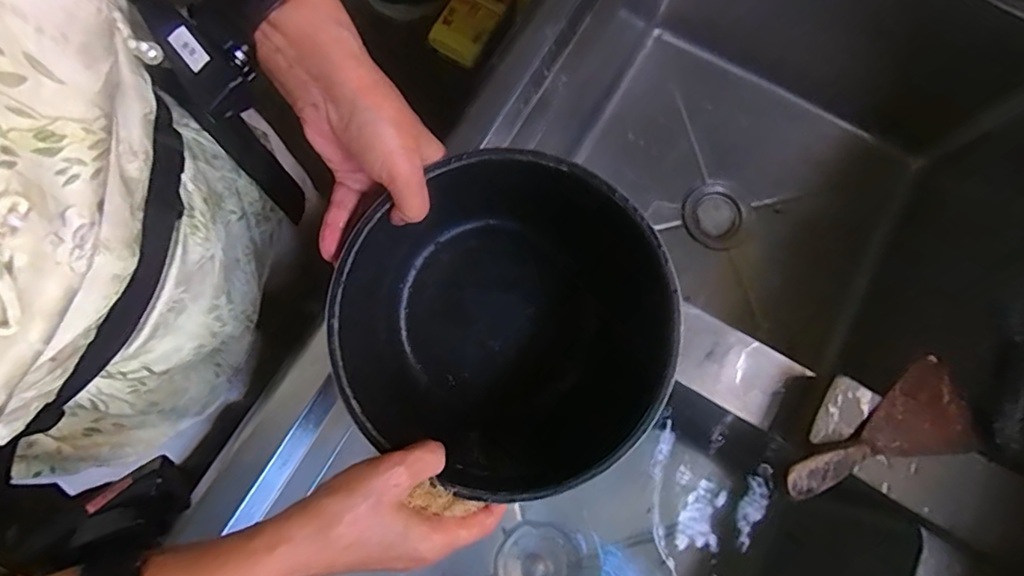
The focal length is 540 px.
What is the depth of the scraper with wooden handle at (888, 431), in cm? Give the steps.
Edges: (786, 478), (973, 426)
Real size ≈ 16.7 cm
Size in the image = √((973 - 786)² + (478 - 426)²) = 194 px
Distance from the camera = focal length · real size / size in the image = 540 · 16.7 / 194 = 46.5 cm
